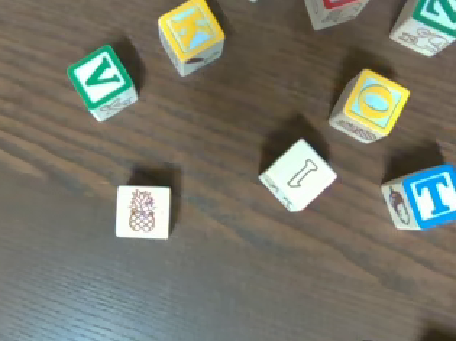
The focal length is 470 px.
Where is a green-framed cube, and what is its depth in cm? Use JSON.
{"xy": [97, 74], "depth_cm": 27.5}
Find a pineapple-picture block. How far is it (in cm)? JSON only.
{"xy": [144, 201], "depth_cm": 27.0}
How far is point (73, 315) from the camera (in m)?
0.300
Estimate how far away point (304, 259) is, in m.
0.294
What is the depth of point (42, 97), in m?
0.307
